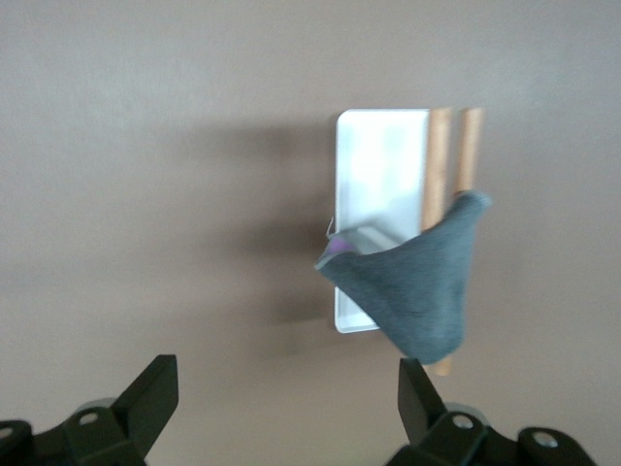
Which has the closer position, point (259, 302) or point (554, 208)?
point (259, 302)

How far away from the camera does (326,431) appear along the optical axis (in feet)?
1.515

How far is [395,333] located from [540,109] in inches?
11.88

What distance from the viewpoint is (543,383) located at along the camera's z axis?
1.695ft

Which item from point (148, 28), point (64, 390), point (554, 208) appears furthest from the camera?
point (554, 208)

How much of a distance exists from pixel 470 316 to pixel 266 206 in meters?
0.286

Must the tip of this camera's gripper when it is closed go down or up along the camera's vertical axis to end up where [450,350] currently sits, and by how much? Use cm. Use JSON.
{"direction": "down", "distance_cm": 3.0}

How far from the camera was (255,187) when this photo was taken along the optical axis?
1.201 ft

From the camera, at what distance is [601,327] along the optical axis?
511 mm

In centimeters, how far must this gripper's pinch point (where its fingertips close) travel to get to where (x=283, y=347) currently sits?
26.2

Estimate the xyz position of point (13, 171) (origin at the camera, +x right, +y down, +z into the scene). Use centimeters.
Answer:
(-25.7, -5.6, 31.9)

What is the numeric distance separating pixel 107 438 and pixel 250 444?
0.399 metres

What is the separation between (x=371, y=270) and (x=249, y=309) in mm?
161

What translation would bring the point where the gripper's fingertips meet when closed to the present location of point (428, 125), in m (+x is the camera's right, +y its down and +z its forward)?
(0.089, -0.139, 0.093)

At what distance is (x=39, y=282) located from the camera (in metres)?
0.347

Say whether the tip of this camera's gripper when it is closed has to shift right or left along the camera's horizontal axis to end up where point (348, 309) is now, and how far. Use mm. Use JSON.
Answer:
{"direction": "right", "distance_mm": 50}

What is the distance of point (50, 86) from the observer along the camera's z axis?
30.9 cm

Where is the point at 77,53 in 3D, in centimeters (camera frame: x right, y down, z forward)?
(-19.5, -15.1, 30.7)

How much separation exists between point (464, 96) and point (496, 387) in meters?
0.376

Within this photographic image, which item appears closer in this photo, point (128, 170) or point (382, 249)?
point (128, 170)

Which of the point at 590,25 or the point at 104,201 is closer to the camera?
the point at 104,201

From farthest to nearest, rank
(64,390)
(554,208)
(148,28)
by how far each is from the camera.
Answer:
(554,208) > (64,390) > (148,28)

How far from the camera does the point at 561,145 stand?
425 millimetres

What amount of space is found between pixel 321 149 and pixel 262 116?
6.4 cm

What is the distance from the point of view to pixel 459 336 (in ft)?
1.011

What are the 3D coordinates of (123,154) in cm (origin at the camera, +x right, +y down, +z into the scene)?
(-16.9, -7.4, 33.4)

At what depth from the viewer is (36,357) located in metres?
0.364
